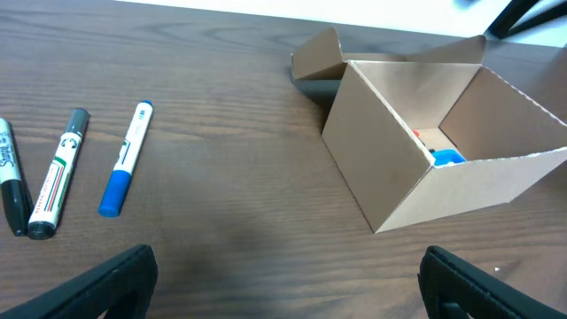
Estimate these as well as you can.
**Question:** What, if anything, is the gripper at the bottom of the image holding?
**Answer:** Nothing

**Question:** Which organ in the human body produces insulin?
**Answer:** The pancreas

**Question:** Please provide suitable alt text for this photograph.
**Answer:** Markers and an open cardboard box rest on a dark wooden table, with dark gripper fingers visible at the bottom edge.

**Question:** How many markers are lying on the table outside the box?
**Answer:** Three markers

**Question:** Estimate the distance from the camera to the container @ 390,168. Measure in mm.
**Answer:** From the viewpoint of this photo, the container @ 390,168 is 235 mm away.

